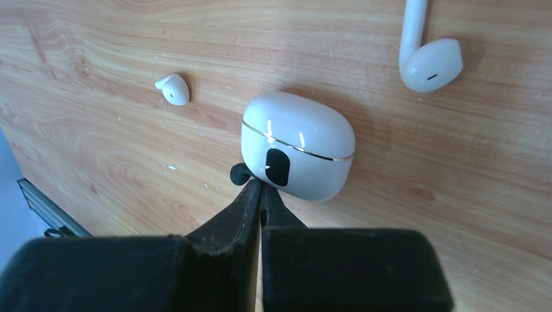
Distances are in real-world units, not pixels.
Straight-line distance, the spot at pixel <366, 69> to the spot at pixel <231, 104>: 3.0 inches.
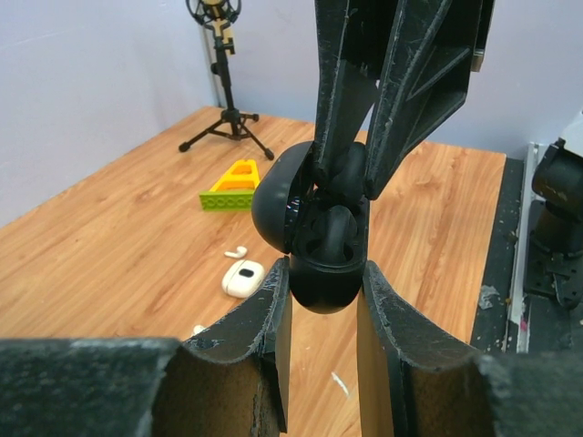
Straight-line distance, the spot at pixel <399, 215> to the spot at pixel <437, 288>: 6.0 inches.
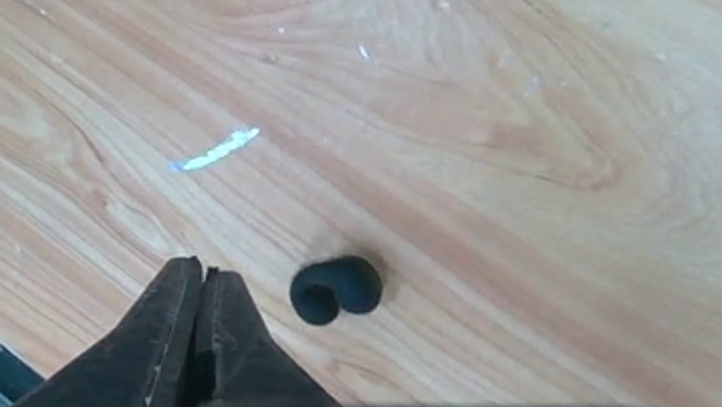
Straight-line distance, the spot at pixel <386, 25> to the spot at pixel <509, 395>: 4.3 inches.
